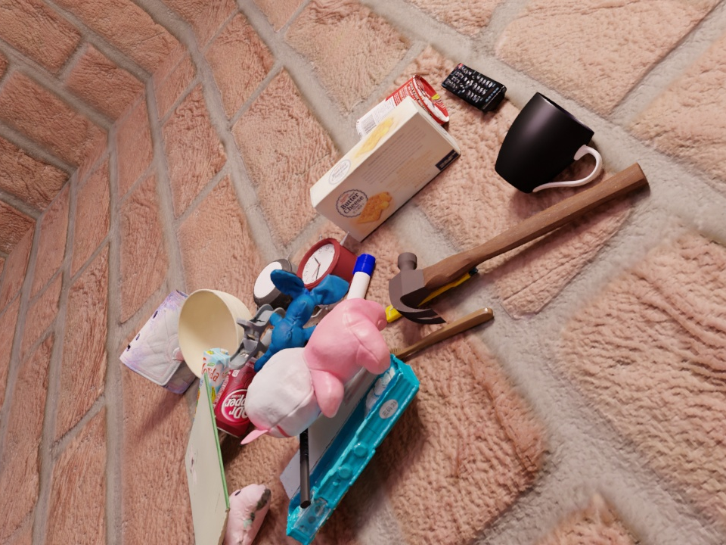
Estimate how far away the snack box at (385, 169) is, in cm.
102.4
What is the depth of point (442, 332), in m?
0.83
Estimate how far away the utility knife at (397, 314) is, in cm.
89.4
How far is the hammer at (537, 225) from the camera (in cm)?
80.8
